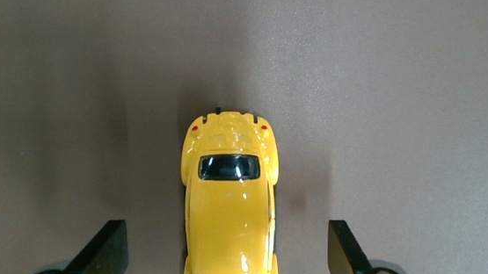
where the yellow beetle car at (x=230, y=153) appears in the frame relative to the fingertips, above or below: above
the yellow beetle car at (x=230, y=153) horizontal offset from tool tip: 0.002 metres to the right
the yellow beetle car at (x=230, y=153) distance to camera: 0.146 metres
